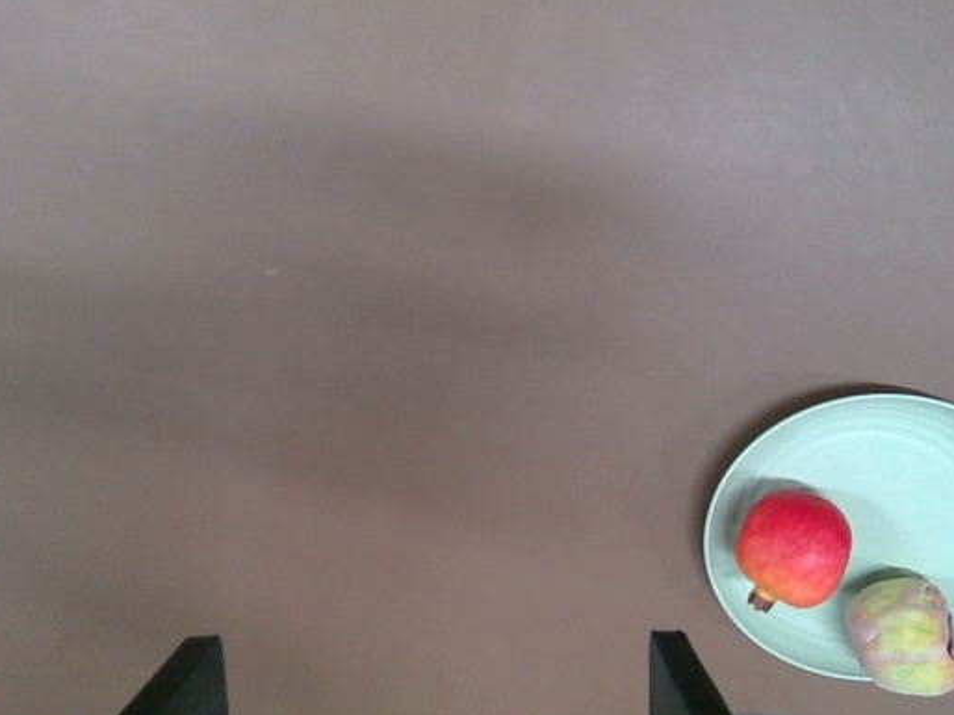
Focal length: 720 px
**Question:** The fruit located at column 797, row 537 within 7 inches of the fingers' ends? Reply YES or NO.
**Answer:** NO.

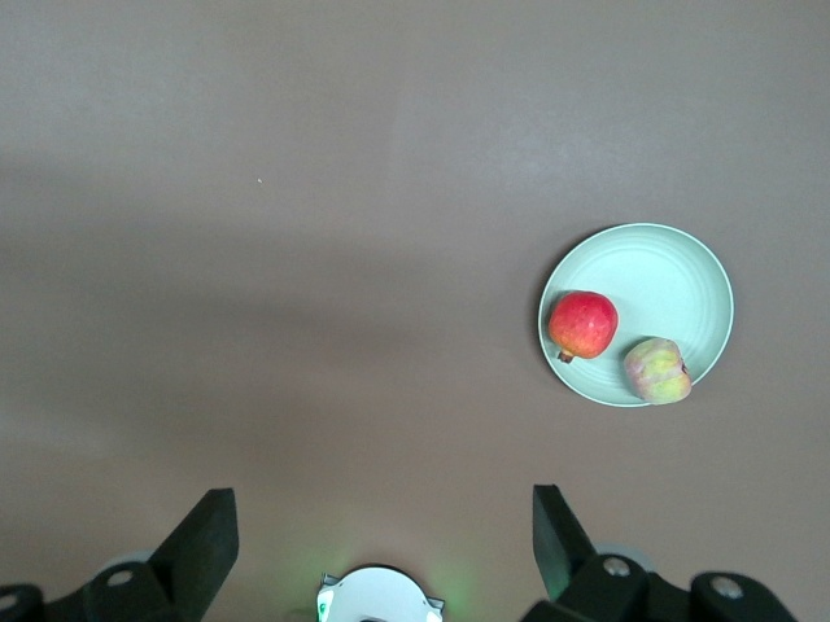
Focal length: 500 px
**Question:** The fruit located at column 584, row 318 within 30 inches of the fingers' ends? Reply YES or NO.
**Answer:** YES.

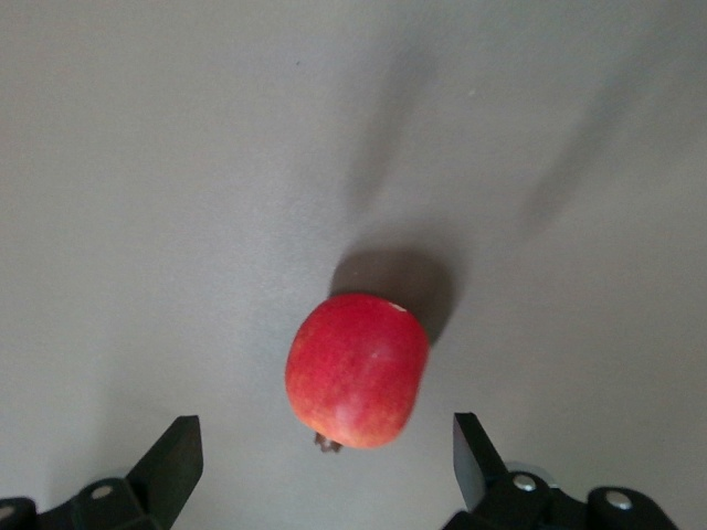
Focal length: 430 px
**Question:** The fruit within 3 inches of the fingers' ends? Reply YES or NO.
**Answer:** YES.

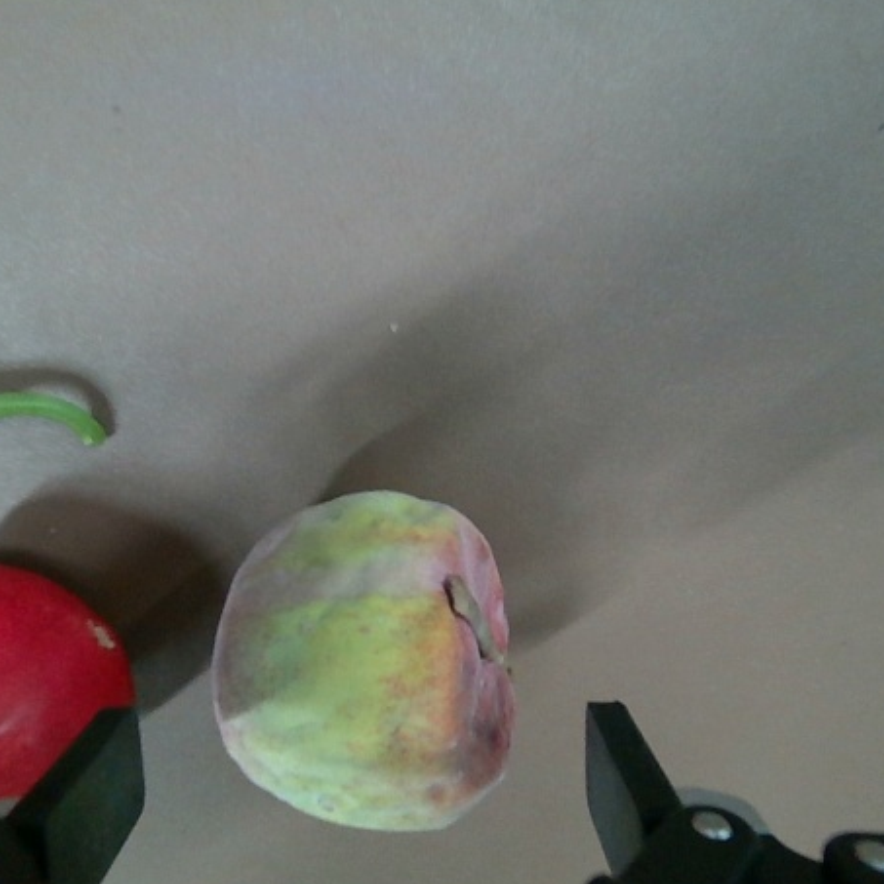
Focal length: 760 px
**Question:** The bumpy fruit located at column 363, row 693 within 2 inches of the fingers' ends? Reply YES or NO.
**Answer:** YES.

